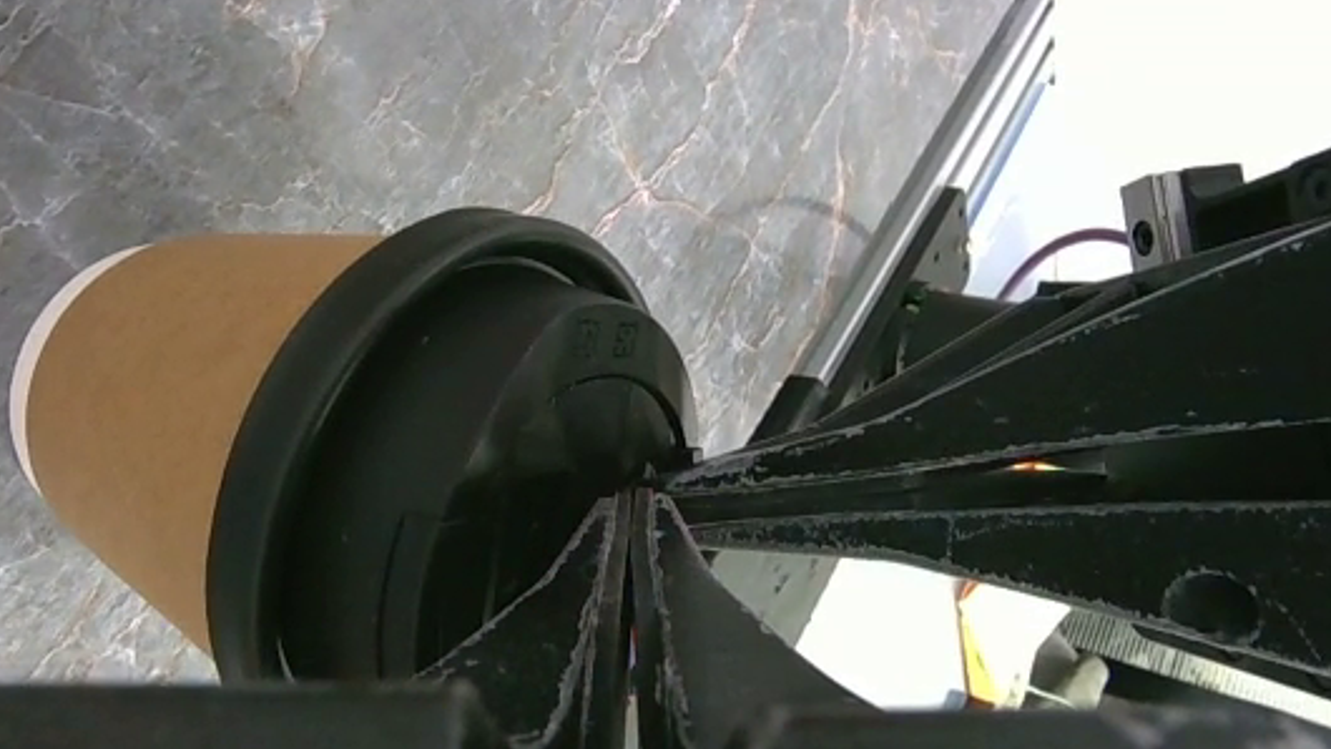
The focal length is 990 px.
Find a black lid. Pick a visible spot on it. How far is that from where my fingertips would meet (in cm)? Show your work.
Where the fingertips would meet: at (626, 514), depth ≈ 14.9 cm
Black lid: at (480, 380), depth ≈ 11.8 cm
Forward = object depth − fingertip depth = 11.8 − 14.9 = -3.1 cm
Right of the fingertips ≈ -1.7 cm
Down from the fingertips ≈ -2.0 cm
Total distance = √(forward² + right² + down²) = √((-3.1)² + (-1.7)² + (-2.0)²) = 4.1 cm
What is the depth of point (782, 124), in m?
0.390
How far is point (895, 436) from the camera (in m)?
0.131
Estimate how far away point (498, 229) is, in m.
0.134
